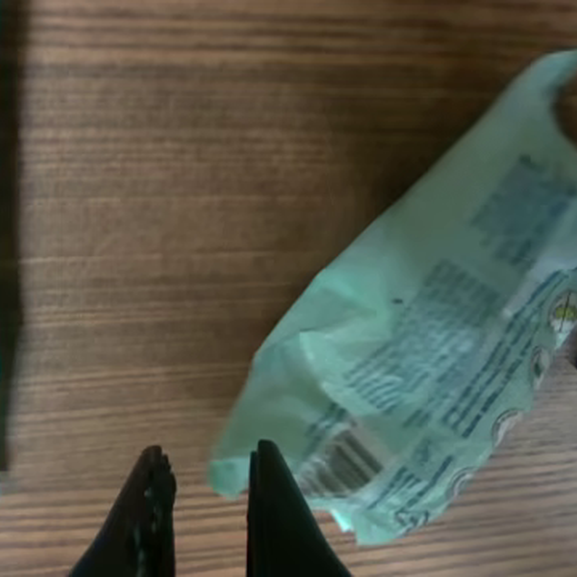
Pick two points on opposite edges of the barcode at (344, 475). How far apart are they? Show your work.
Actual span ≈ 1.5 cm
Edges: (322, 449), (358, 491)
Apparent span = √((358 - 322)² + (491 - 449)²) = 55 px
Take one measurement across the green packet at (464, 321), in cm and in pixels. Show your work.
Actual span ≈ 6.0 cm
Edges: (360, 234), (538, 383)
Apparent span = √((538 - 360)² + (383 - 234)²) = 232 px
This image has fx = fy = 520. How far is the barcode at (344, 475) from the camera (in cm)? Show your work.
Distance from the camera = focal length · actual span / apparent span = 520 · 1.5 / 55 = 14.2 cm
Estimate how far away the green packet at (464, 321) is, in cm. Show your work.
Distance from the camera = focal length · actual span / apparent span = 520 · 6.0 / 232 = 13.4 cm
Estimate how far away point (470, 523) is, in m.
0.200
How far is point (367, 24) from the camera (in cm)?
12.2
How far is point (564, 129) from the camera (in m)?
0.140
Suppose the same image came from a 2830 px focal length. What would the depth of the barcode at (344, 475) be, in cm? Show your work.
Distance from the camera = focal length · actual span / apparent span = 2830 · 1.5 / 55 = 77.2 cm
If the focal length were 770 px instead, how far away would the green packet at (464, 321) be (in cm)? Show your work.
Distance from the camera = focal length · actual span / apparent span = 770 · 6.0 / 232 = 19.9 cm
